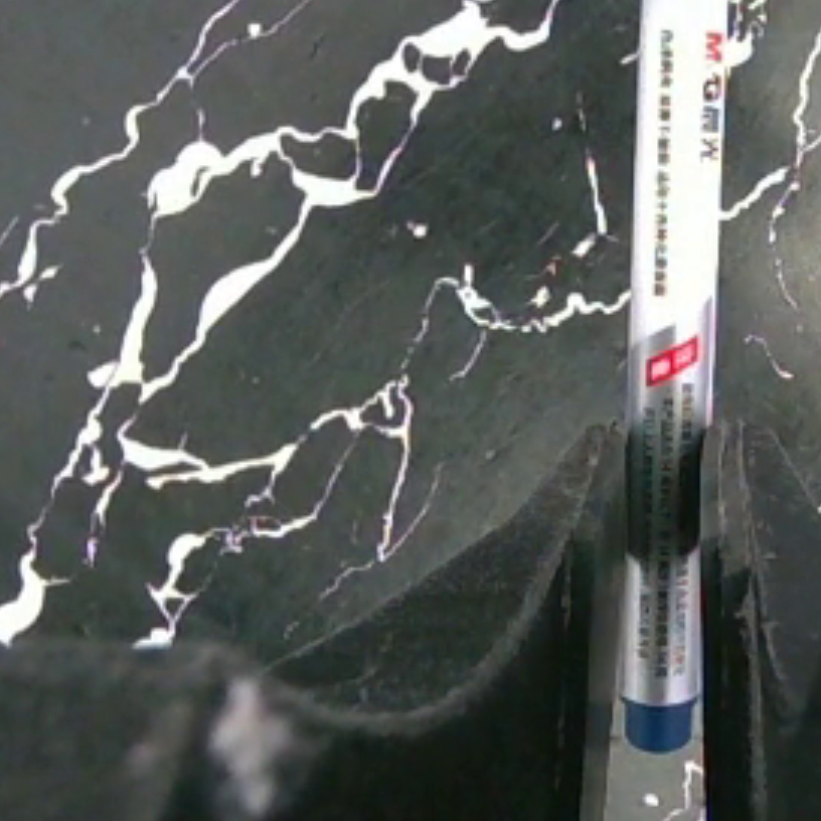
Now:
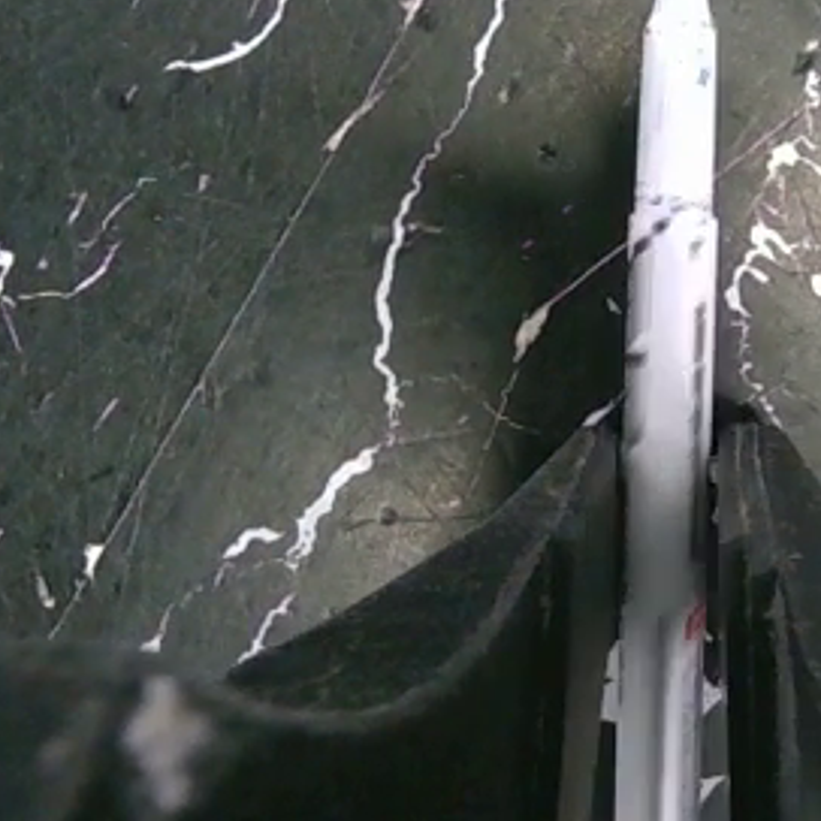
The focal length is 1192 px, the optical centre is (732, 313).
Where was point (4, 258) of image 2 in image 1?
out of view
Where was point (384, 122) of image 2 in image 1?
out of view
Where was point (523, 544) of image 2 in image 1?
on the gripper
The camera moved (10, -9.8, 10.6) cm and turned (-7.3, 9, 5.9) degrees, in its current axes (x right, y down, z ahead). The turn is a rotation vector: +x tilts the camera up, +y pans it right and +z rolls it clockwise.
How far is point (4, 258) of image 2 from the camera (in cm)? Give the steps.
Same point in image 1: out of view, so can't triangulate
Estimated depth ≈ 14.5 cm
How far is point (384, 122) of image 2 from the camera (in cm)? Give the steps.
Same point in image 1: out of view, so can't triangulate
Estimated depth ≈ 14.6 cm
